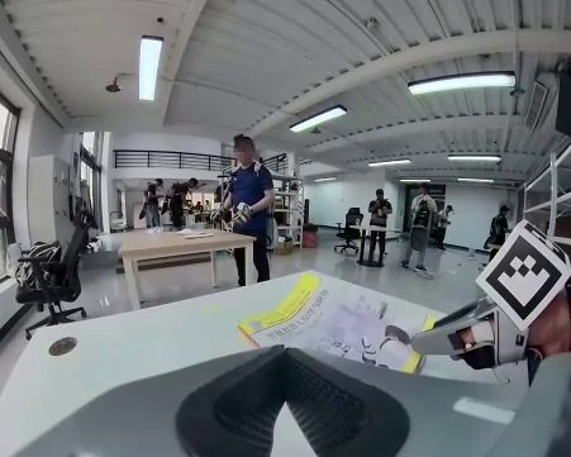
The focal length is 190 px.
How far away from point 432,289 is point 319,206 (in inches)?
154.56

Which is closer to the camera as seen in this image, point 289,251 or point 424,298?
point 424,298

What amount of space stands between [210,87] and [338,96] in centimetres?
190.5

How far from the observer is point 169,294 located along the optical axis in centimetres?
193.5

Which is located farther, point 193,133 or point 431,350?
point 193,133

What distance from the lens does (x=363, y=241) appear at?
3882mm

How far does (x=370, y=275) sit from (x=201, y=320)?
3165mm

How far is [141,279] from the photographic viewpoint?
2.282 metres

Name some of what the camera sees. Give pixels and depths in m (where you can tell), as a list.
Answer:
- book (320,315)
- wooden table (184,241): 1.292 m

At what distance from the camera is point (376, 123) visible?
3449 mm

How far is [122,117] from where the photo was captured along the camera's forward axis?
102.41 inches

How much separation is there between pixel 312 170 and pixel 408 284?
4065 millimetres

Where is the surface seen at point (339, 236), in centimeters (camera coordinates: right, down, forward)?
(136.2, 17.4, 470.6)

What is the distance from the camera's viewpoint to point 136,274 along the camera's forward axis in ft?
5.473

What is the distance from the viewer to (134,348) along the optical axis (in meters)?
0.223

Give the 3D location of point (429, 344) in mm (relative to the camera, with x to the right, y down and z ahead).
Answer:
(171, 131, 168)

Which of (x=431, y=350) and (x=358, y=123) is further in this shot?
(x=358, y=123)

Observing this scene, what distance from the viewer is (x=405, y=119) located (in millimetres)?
3061
